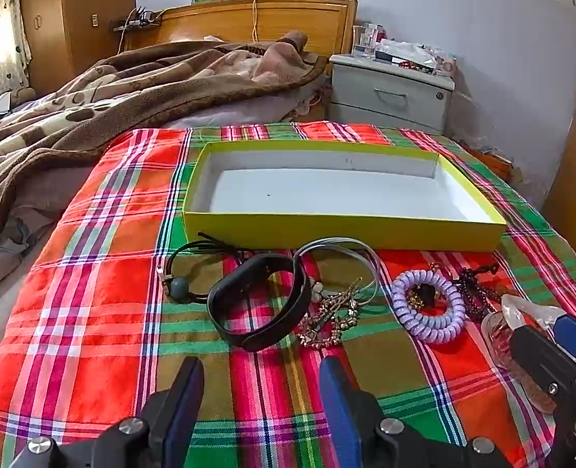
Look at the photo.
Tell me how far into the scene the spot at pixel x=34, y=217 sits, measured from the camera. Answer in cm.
38.3 centimetres

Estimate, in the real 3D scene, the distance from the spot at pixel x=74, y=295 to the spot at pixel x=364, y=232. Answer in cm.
21.6 centimetres

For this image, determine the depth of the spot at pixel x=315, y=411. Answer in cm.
14.1 centimetres

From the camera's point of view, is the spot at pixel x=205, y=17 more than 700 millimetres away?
yep

